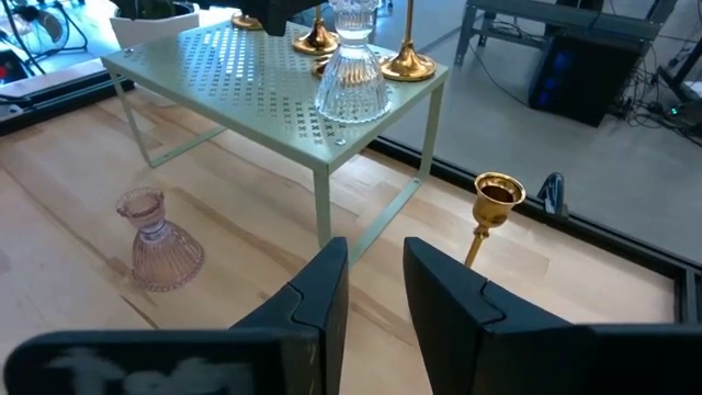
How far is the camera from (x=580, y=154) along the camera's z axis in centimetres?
204.7

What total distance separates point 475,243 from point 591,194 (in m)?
1.893

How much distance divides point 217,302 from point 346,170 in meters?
0.243

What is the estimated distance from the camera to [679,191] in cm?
182.7

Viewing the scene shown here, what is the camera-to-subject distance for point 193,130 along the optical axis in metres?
0.563

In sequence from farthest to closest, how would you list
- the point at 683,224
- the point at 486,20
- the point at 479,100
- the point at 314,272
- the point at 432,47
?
the point at 432,47 > the point at 486,20 > the point at 479,100 > the point at 683,224 > the point at 314,272

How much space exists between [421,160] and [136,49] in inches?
14.72

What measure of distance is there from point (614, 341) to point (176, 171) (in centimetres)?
52.3

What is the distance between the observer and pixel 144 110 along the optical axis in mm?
604

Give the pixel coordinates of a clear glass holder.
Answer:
[351,71]

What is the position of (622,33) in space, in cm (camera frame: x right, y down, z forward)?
(159.7, -94.7, 206.0)

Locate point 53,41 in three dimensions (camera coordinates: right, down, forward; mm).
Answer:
(-2292, -1192, 2725)

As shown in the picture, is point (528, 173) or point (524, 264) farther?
point (528, 173)

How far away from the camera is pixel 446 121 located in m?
2.276

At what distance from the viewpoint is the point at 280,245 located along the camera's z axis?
39.7cm

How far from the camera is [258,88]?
35.0cm

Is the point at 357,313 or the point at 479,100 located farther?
the point at 479,100

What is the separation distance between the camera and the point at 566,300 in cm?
35.9
